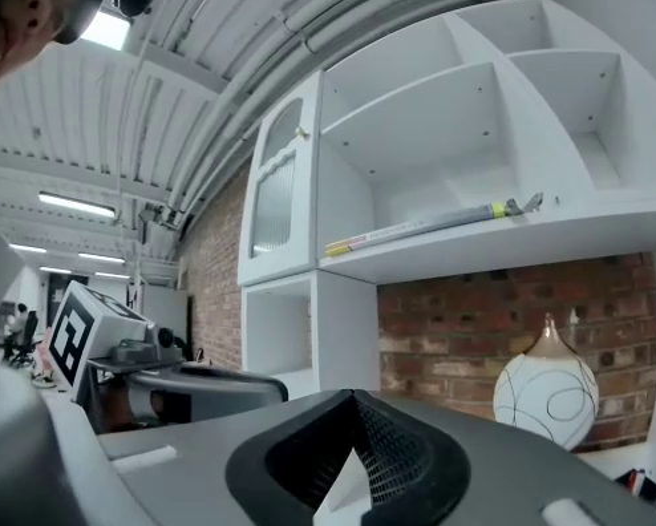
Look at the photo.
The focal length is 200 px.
[INFO] distance from camera to the book at <434, 225>: 228 mm.
[INFO] viewer distance to the spot at <412, 387>: 459 mm.
[INFO] depth at the spot at <481, 215>: 193 mm.
[INFO] camera depth of the spot at <234, 327>: 1244 mm.
[INFO] the spot at <320, 331> camera range: 336 mm.
[INFO] the spot at <446, 158> z-depth: 460 mm.
[INFO] closer: the spot at <238, 169> or the spot at <296, 247>: The spot at <296, 247>.
